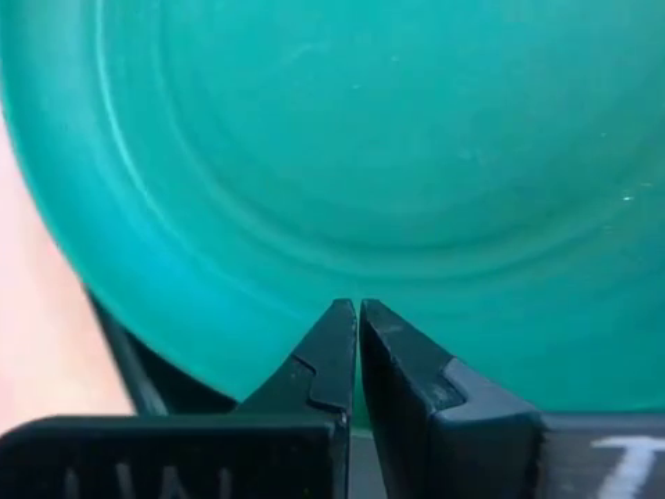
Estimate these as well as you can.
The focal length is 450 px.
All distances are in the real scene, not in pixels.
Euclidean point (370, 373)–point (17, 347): 0.18 m
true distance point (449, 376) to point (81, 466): 0.05 m
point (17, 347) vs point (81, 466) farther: point (17, 347)
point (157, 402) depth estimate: 0.16 m
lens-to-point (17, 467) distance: 0.03 m
